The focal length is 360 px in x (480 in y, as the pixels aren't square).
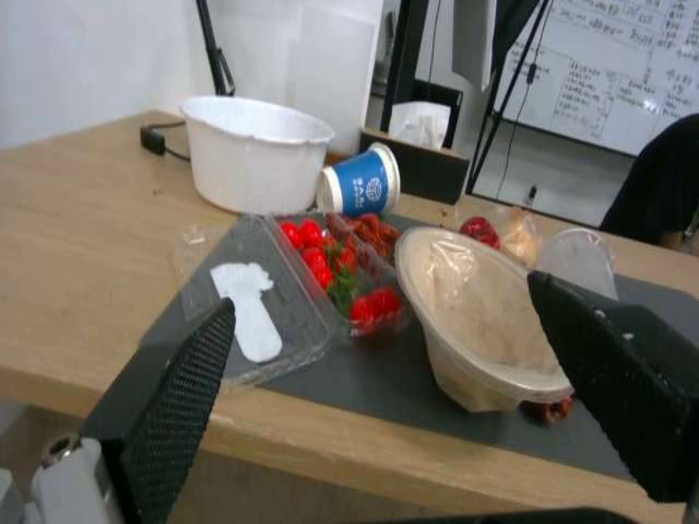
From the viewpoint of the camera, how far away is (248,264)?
37.3cm

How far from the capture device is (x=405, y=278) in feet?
0.93

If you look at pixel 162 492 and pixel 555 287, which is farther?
pixel 555 287

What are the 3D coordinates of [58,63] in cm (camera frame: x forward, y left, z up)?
(79.3, 66.4, 34.8)

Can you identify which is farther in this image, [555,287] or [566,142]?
[566,142]

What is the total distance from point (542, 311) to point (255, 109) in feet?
1.93

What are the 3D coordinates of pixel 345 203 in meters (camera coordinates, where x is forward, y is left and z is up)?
(0.516, 0.008, 0.070)

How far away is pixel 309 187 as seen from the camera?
515 millimetres

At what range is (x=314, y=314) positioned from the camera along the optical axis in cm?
31.1

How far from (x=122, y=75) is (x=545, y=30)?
2.47m

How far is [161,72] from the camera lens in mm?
790

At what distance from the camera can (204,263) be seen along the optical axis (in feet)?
1.21

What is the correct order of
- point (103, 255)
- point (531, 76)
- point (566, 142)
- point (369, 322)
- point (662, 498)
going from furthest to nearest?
point (566, 142)
point (531, 76)
point (103, 255)
point (369, 322)
point (662, 498)

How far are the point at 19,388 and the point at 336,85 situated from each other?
632 millimetres

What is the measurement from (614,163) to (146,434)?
138.40 inches

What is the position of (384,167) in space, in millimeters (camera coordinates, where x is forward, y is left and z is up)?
(540, -50, 114)

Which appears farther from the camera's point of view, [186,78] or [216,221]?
[186,78]

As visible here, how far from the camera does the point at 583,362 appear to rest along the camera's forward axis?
0.299 ft

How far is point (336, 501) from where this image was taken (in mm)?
1030

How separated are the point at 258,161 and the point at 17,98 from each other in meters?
0.79

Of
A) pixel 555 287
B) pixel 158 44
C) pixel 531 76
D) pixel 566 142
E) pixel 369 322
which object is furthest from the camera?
pixel 566 142

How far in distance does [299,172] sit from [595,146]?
2.80 metres

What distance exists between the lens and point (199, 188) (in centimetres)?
49.2
